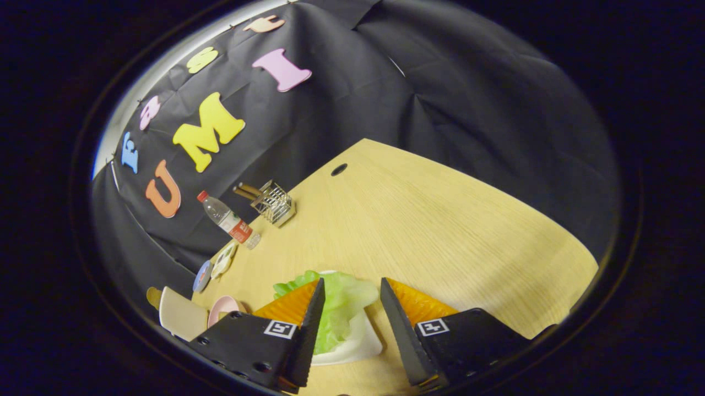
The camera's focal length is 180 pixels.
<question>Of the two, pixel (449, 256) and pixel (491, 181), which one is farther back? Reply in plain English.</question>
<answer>Of the two, pixel (449, 256) and pixel (491, 181), the farther is pixel (491, 181).</answer>
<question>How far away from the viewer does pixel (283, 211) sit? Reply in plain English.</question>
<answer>The distance between the lens and pixel (283, 211) is 16.8 inches.</answer>
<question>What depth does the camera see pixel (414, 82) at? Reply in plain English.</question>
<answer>The depth at pixel (414, 82) is 22.7 inches.</answer>
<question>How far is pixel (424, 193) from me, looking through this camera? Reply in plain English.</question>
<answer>In this image, the depth of pixel (424, 193) is roughly 9.2 inches.</answer>
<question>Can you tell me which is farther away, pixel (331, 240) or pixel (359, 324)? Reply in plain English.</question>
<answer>Comparing pixel (359, 324) and pixel (331, 240), the more distant object is pixel (331, 240).</answer>
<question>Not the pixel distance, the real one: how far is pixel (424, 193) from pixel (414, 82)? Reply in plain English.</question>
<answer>Pixel (414, 82) lies at a distance from pixel (424, 193) of about 27.4 inches.</answer>
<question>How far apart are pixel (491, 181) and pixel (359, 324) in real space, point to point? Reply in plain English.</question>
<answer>The distance separating pixel (491, 181) and pixel (359, 324) is roughly 31.4 inches.</answer>
